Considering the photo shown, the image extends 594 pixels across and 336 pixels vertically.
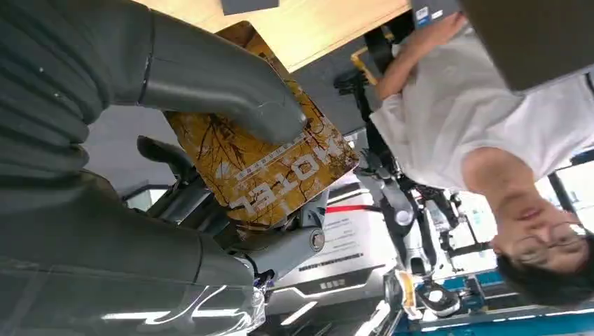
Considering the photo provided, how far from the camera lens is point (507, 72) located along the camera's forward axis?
7.48 inches

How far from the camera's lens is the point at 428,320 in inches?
160.71
